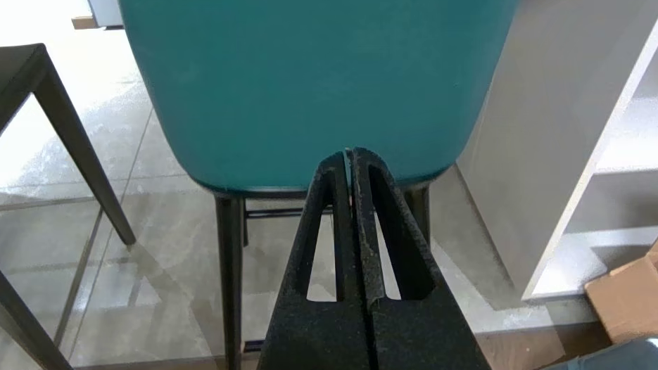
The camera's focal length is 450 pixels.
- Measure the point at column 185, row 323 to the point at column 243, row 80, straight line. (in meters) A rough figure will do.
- Estimated: 0.75m.
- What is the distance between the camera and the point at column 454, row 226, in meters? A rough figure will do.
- It's about 1.19m away.
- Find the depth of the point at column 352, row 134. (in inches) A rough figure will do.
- Approximately 18in.
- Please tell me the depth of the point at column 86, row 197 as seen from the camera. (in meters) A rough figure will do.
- Around 1.28m.
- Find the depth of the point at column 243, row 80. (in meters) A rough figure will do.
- Estimated at 0.40m.
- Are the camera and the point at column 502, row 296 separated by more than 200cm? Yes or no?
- no
